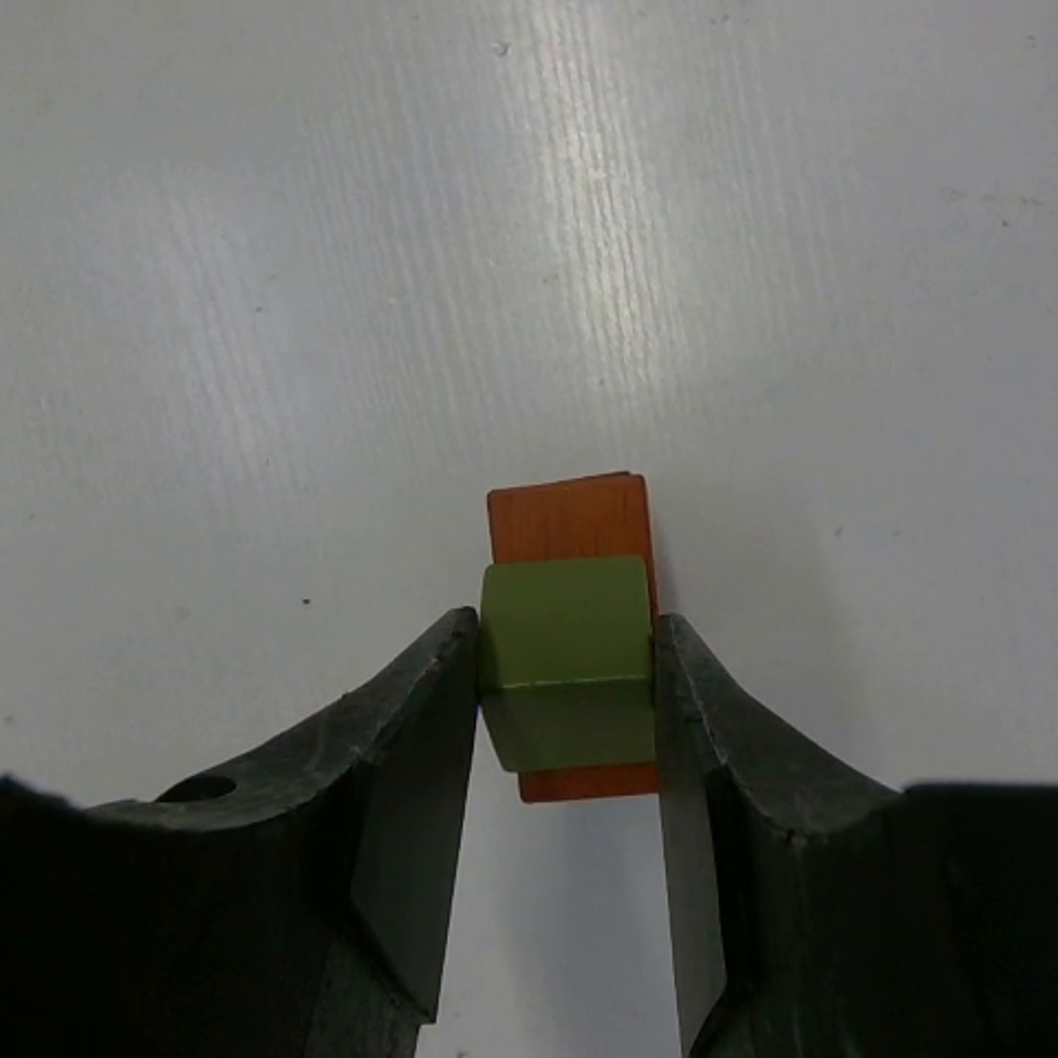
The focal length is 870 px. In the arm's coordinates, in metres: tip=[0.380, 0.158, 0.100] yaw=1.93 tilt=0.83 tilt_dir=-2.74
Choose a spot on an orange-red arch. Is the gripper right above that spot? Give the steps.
Orange-red arch: pixel (574, 519)
Going straight down, the gripper lands at: (565, 633)
Gap right in the image: about 0.001 m
Gap up in the image: about 0.019 m
Image right, in the arm's axes = (cos(yaw), sin(yaw)) = (cos(1.93), sin(1.93)) = (-0.352, 0.936)
Image up, in the arm's axes = (-sin(yaw), cos(yaw)) = (-0.936, -0.352)
Move = gap right * image right + gap up * image up = 0.001 * (-0.352, 0.936) + 0.019 * (-0.936, -0.352) = (-0.018, -0.006) m
New position = tip + move = (0.380, 0.158) + (-0.018, -0.006) = (0.362, 0.152) m
Distance to move = sqrt((-0.018)^2 + (-0.006)^2) = 0.019 m
Lined up (within 0.02 m)? 0.019 < 0.02, so yes
